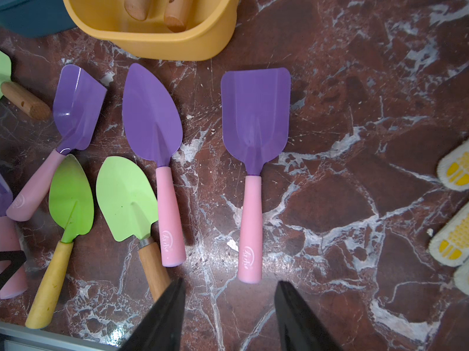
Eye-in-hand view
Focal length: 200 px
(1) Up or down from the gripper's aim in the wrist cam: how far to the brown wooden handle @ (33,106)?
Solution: 0.054m up in the tool frame.
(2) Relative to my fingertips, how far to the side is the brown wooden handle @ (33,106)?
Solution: Looks like 0.230m left.
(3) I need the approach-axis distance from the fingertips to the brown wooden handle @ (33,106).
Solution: 0.175m or so.
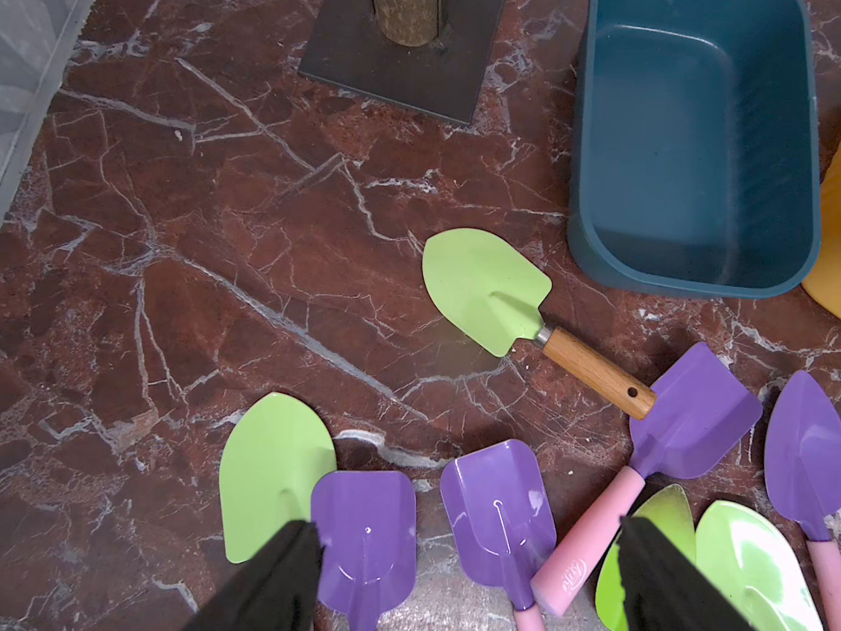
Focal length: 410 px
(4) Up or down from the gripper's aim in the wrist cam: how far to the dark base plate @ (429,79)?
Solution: 0.093m up in the tool frame.
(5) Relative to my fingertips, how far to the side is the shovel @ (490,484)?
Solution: Looks like 0.017m right.
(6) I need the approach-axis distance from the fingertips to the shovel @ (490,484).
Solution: 0.131m or so.
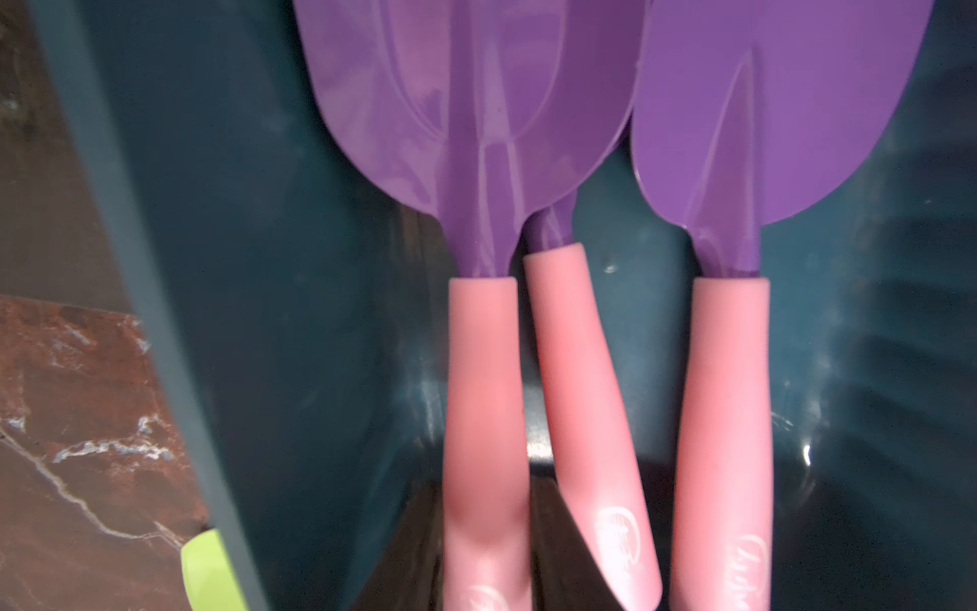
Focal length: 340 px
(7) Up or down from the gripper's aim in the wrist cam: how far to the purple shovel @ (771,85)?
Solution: 0.095m up in the tool frame.
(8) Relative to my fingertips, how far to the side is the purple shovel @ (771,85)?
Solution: Looks like 0.068m right.
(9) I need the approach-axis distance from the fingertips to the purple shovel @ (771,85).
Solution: 0.033m or so.
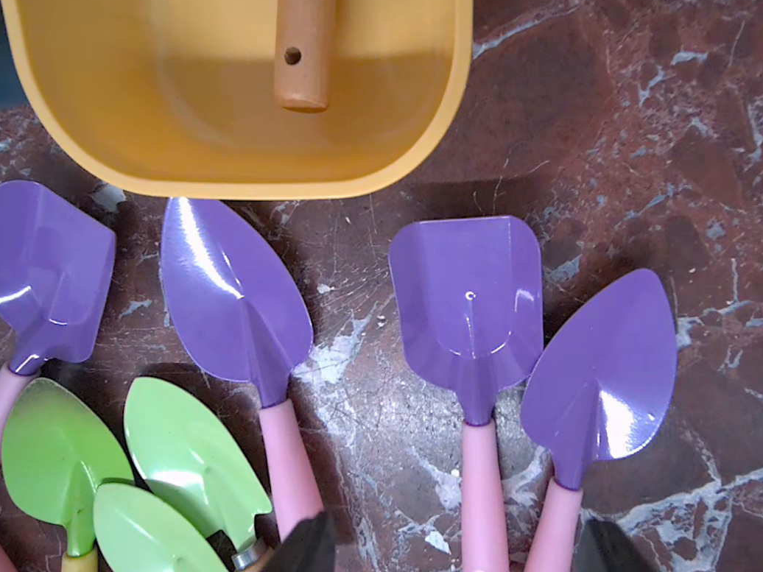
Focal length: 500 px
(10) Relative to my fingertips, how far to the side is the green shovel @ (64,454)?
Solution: Looks like 0.225m left.
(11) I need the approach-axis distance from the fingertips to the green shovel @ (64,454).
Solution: 0.143m or so.
